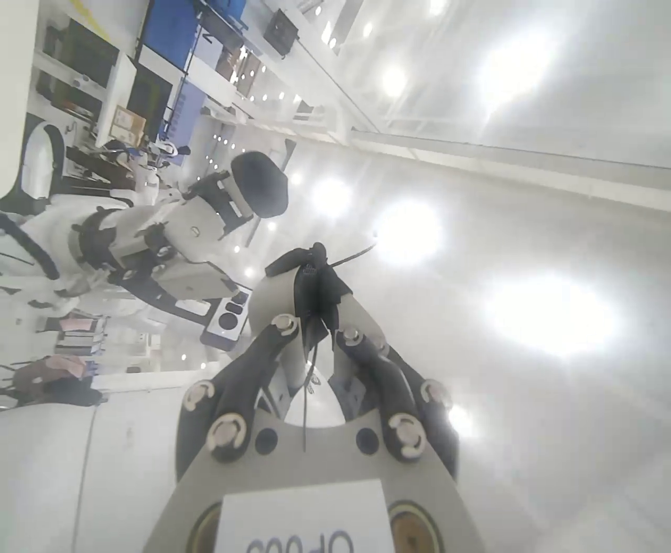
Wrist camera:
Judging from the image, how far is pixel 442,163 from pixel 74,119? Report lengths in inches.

Roughly 172.0 in.

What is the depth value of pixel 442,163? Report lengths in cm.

Close to 311.4 cm.

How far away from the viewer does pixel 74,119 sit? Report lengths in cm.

257.4 cm, roughly.

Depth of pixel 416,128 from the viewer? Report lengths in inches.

About 137.7 in from the camera.

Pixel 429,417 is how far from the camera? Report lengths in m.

I'd estimate 0.068 m.

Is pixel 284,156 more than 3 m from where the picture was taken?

yes

